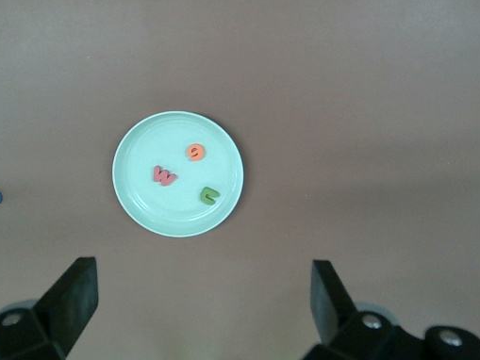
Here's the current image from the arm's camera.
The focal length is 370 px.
How much farther forward along the gripper's axis is the green plate at pixel column 140, row 167 than the fingertips? Tell me briefly. Roughly 408 millimetres.
what's the side-to-side gap from the fingers to the green plate at pixel column 140, row 167
Tell me briefly. Roughly 129 millimetres left.
